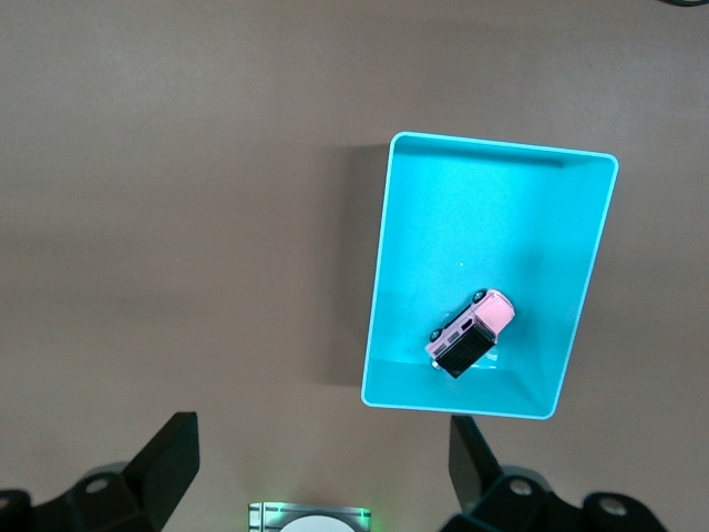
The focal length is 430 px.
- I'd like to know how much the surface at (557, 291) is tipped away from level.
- Roughly 83 deg
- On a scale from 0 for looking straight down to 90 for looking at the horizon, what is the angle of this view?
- Roughly 15 deg
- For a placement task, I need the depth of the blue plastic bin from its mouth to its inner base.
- Roughly 0.100 m
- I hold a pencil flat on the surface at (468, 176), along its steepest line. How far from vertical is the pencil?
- Roughly 90 deg
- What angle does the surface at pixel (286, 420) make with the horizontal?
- Roughly 0 deg
